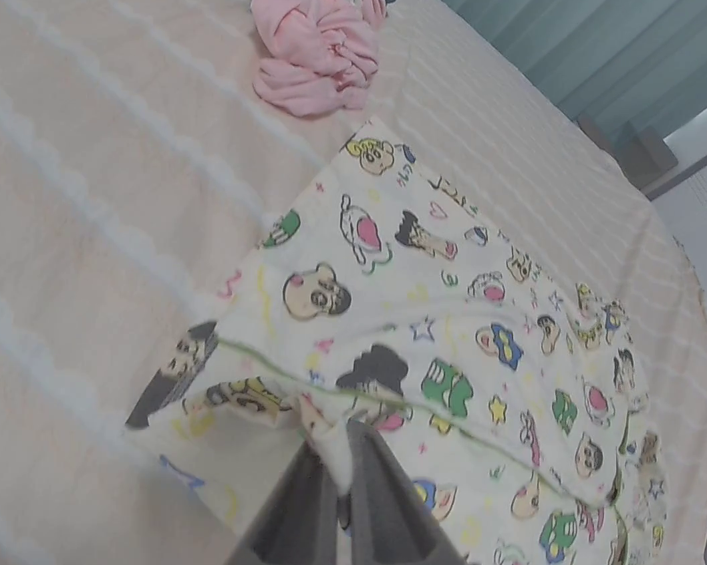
I need to know which is nearer the camera, point (528, 364) or point (411, 318).
Answer:
Of point (528, 364) and point (411, 318), the one in front from the camera's view is point (411, 318).
how far is it point (528, 364) to point (411, 318)
I need it in m.
Answer:
Straight-line distance, point (528, 364) to point (411, 318): 0.149 m.
Checking: how far is point (487, 254) from my camera right now (m)?
Answer:
Seen from the camera, point (487, 254) lies at a depth of 0.341 m.
I'd like the distance from the camera to point (617, 373). I need it in m.
Answer:
Measured from the camera, point (617, 373) is 0.385 m away.
Depth ordering question: point (224, 529) in front of point (310, 147) relative to the camera? True or false?
Answer:
True.
Depth estimate for point (212, 171), please. I need it in m.
Answer:
From where the picture was taken, point (212, 171) is about 0.215 m away.
From point (224, 529), how far is point (310, 147) (m)?
Answer:
The distance separating point (224, 529) and point (310, 147) is roughly 0.269 m.
